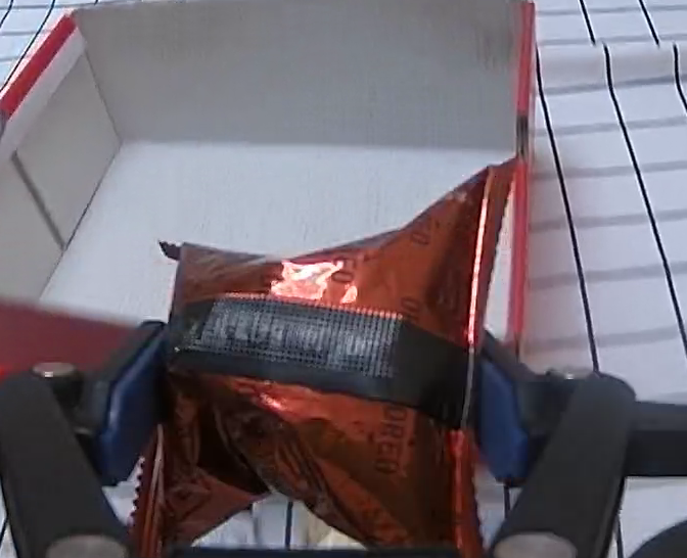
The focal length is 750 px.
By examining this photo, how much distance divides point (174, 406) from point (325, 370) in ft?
0.09

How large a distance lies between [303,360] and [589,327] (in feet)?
0.91

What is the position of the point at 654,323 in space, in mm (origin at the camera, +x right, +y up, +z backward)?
(157, -26, -365)

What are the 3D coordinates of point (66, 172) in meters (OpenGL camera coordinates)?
(-0.171, 0.063, -0.448)

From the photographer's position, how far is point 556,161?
44.3 centimetres

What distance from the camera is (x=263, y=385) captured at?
12.6 cm

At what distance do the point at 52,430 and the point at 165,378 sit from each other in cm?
4.7

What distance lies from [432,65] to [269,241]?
0.14 metres

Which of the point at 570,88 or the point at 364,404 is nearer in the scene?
the point at 364,404

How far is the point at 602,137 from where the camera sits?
0.45m

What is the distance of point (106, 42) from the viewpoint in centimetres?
44.7

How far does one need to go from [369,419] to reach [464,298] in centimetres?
2.7

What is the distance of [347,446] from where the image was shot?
12.6cm

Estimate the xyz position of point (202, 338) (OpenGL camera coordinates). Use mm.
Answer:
(-24, -10, -128)

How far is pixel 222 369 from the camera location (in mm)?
126

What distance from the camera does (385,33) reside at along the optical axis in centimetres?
40.5

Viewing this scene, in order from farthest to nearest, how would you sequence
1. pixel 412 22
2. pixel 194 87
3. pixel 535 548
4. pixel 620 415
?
pixel 194 87 > pixel 412 22 > pixel 620 415 > pixel 535 548

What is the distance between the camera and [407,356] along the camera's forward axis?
126 mm

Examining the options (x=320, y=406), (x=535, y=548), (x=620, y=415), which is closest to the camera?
(x=535, y=548)

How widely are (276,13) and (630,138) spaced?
230 mm

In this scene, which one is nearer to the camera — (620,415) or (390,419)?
(620,415)

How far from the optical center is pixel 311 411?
12.5 centimetres

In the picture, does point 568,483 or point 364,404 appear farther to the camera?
point 364,404
